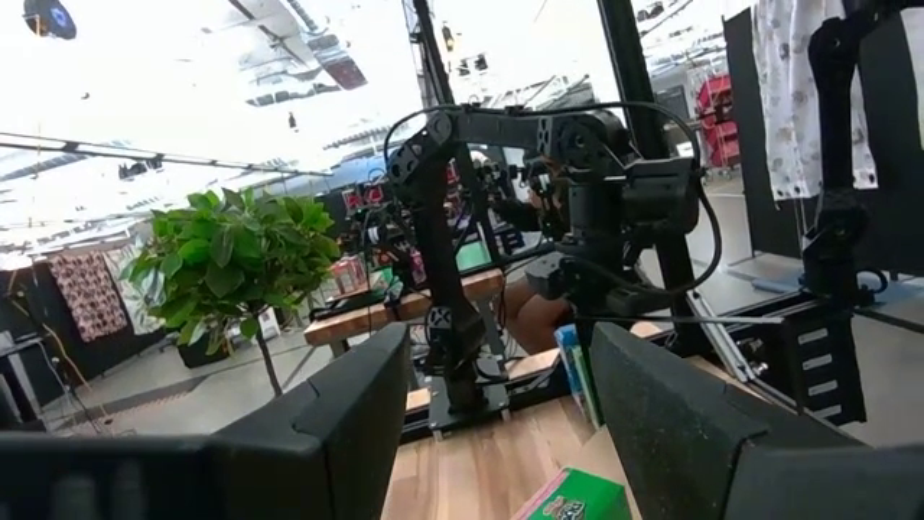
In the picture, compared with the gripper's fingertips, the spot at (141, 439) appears lower.
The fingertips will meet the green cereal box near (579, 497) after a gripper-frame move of 2 inches right, 6 inches down and 4 inches forward.
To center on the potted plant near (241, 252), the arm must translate left.
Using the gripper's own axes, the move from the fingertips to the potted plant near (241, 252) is 10 inches left, 4 inches down and 14 inches forward.
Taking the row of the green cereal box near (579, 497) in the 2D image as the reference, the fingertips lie above it.
